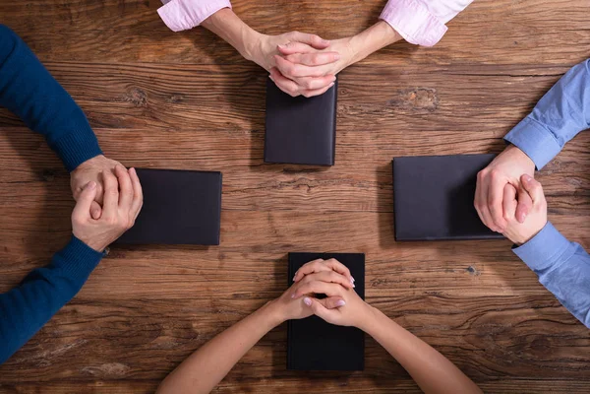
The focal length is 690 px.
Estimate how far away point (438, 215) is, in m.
1.211
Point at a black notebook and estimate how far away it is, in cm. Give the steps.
Position in the image: (323, 334)
Endpoints: (322, 369), (333, 253)
Apparent size = √((333 - 322)² + (369 - 253)²) = 117 px
Physical size ≈ 20.5 cm
Distance from the camera = focal length × physical size / apparent size = 690 × 20.5 / 117 = 120.9 cm
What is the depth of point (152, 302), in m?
1.248
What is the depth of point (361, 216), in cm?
125.4
